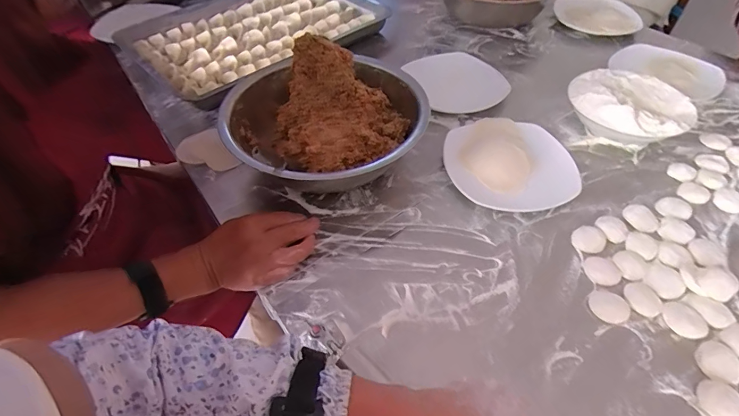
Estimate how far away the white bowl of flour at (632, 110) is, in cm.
61.3
